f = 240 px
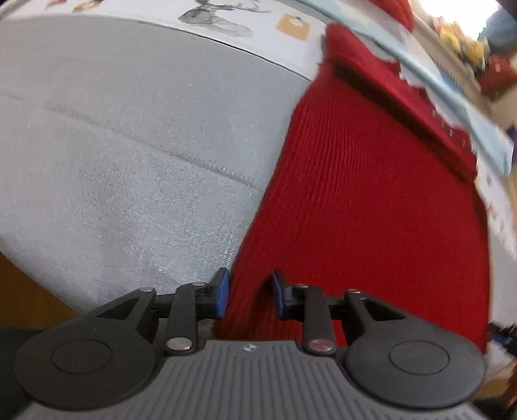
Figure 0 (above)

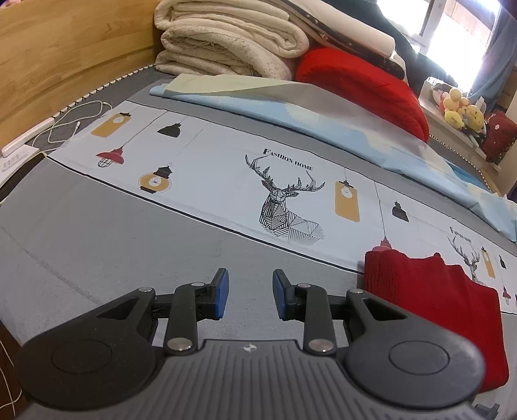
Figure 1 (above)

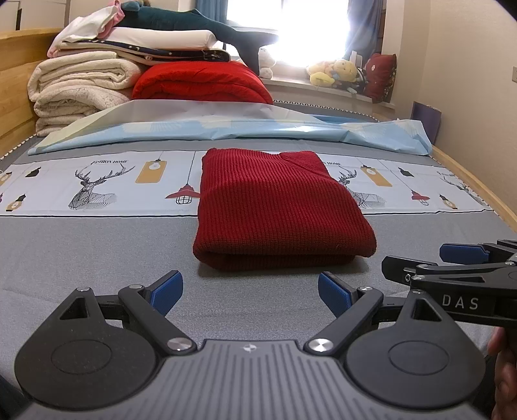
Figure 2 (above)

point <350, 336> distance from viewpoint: 62 mm
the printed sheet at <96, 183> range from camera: 493 mm
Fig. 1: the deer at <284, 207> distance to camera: 466 mm
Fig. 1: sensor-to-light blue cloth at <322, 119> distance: 719 mm
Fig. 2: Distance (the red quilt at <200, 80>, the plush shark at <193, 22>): 397 mm
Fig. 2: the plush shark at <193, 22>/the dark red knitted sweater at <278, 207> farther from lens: the plush shark
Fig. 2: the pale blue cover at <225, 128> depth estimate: 808 mm
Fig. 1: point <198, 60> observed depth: 755 mm
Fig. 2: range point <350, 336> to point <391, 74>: 1764 mm
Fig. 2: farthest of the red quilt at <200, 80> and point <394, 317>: the red quilt at <200, 80>
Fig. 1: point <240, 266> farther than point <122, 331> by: 302 mm
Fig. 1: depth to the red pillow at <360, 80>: 655 mm
